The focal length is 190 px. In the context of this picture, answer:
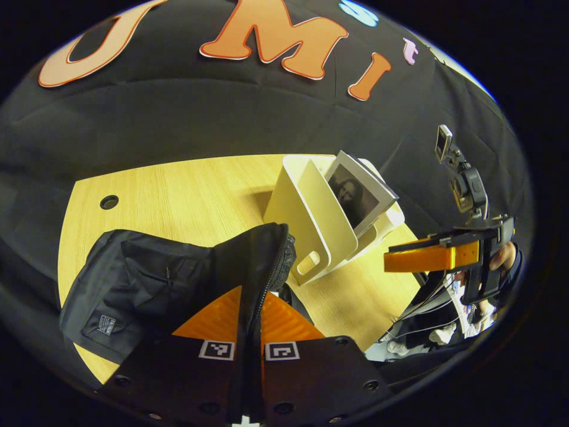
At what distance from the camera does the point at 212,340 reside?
6.4 centimetres

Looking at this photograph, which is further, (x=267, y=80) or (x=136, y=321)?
(x=267, y=80)

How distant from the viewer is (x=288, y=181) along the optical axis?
0.371 meters

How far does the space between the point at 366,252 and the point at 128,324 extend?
62.4cm

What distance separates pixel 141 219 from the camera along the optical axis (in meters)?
0.364

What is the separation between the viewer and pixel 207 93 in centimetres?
37.5

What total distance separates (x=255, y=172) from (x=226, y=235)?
30.3cm

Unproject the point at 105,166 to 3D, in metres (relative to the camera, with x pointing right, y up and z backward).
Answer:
(-0.536, 0.177, -0.368)

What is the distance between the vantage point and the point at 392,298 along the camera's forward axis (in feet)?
1.503

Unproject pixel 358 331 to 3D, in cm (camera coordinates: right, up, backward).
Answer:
(20.0, -31.8, -35.4)

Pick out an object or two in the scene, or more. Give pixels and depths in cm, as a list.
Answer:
- light wooden counter [178,190]: 46.7 cm
- black schoolbag [148,290]: 23.2 cm

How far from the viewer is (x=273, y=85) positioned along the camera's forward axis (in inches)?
17.27

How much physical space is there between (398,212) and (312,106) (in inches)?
19.35

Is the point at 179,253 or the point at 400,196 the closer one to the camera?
the point at 179,253

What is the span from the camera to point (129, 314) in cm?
18.5

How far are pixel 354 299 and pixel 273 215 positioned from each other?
0.322 meters

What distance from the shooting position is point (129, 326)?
0.168 metres
